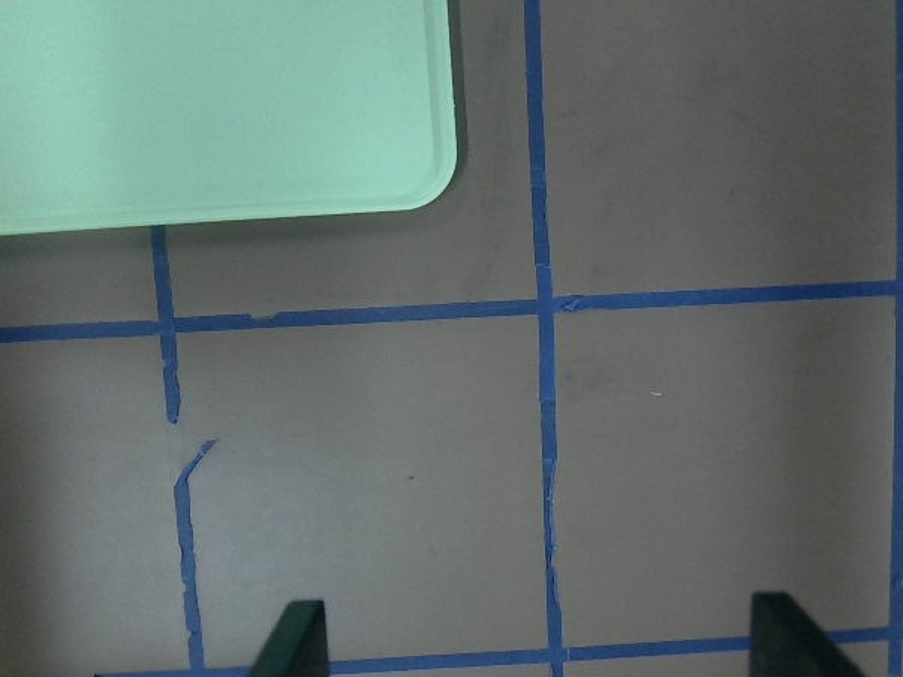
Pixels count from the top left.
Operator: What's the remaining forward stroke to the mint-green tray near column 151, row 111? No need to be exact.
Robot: 29 cm
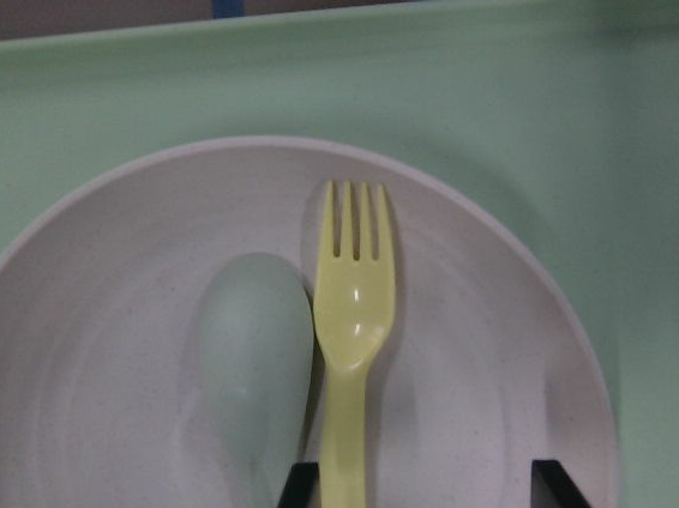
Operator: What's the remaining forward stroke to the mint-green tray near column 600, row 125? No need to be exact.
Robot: 3 cm
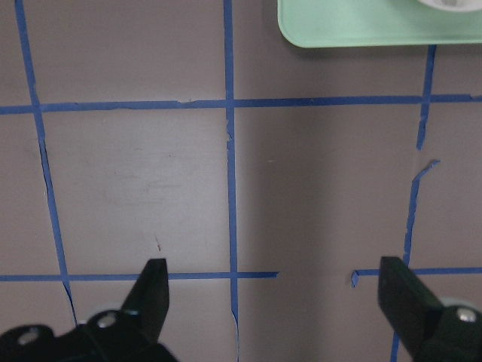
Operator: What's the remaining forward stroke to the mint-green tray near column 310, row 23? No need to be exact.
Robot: 29 cm
